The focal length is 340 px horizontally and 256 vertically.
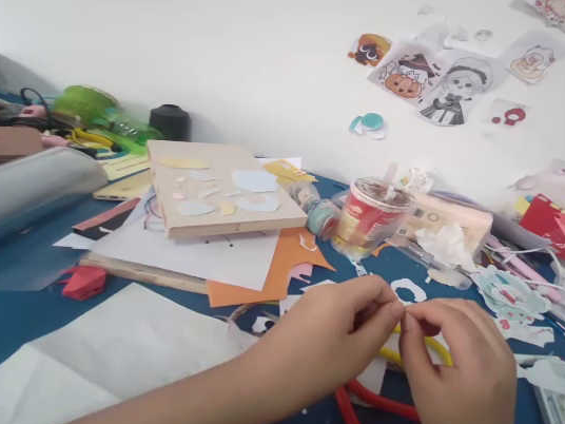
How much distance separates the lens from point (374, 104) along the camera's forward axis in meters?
0.544

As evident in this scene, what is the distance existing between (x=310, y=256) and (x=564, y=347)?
0.350m

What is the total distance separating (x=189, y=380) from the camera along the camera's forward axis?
0.227 meters

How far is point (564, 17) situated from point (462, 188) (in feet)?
1.367

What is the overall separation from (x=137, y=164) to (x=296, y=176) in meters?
0.250

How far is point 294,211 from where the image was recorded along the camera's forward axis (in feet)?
1.300

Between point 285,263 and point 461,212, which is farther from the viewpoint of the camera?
point 461,212

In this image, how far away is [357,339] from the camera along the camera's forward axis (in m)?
0.219

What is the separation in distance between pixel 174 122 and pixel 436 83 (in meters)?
0.473

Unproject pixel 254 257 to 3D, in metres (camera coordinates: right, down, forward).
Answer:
(-0.026, 0.061, 0.393)

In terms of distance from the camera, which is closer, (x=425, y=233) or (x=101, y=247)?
(x=101, y=247)

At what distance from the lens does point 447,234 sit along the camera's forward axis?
1.511ft

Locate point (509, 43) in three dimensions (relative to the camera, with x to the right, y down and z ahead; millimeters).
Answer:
(343, -338, 401)

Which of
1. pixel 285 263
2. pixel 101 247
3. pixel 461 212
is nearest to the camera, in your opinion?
pixel 101 247

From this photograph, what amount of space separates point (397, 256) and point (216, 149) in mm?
336

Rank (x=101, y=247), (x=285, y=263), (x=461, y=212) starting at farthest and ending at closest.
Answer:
(x=461, y=212)
(x=285, y=263)
(x=101, y=247)

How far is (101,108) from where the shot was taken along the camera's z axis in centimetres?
66.6

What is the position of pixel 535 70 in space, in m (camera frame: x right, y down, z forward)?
(0.397, -0.291, 0.418)

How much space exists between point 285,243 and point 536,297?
37.3cm

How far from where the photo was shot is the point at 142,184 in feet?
1.645

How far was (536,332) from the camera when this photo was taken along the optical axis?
377mm

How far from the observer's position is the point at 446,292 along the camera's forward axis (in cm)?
44.6
